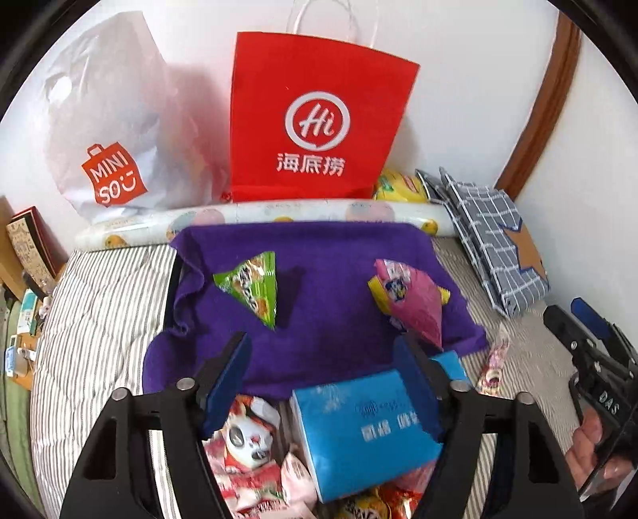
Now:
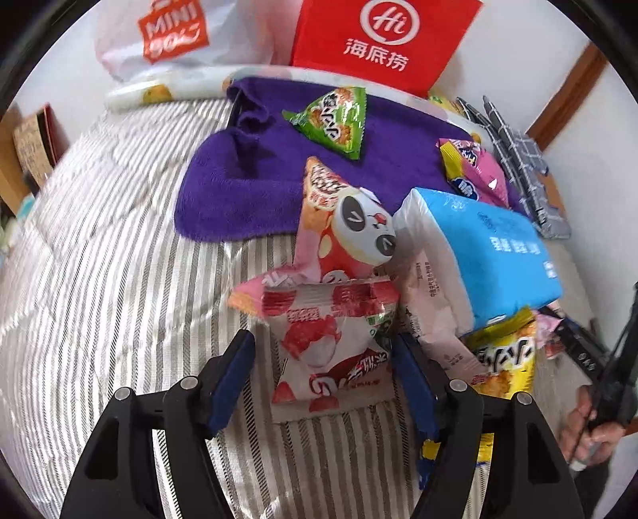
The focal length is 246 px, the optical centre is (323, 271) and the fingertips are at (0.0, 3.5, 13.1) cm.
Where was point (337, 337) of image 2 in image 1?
[237, 497]
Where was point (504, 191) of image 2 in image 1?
[436, 320]
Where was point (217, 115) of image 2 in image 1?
[167, 268]
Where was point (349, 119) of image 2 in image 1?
[262, 293]
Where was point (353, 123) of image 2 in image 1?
[266, 296]
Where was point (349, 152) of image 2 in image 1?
[268, 324]
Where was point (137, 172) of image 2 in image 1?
[113, 338]
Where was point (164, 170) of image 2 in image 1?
[132, 342]
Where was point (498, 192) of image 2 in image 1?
[428, 325]
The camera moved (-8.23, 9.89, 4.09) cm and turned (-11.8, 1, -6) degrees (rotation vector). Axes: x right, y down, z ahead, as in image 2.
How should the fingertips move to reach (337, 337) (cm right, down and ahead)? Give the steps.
Match in image 1: (237, 497)
Lens distortion: too large to triangulate
Depth: about 9.5 cm
Right of the camera = (x - centre x) * depth / focal length = (337 - 323) * 9.5 / 246 = 0.5 cm
Down from the camera = (y - centre y) * depth / focal length = (337 - 271) * 9.5 / 246 = 2.5 cm
From the fingertips = (right, down, depth) - fingertips = (0.5, 2.5, 9.5) - (0.0, 3.5, 13.1) = (0.5, -1.0, -3.6) cm
Between the fingers? maybe
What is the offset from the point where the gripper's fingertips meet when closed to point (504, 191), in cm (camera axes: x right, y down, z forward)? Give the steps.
Match in image 1: (436, 320)
Lens distortion: too large to triangulate
Depth: about 19.8 cm
Right of the camera: about 19.2 cm
Down from the camera: about -8.6 cm
From the fingertips = (right, down, depth) - fingertips = (19.2, -8.6, 19.8) - (0.0, 3.5, 13.1) = (19.2, -12.1, 6.7) cm
Between the fingers? no
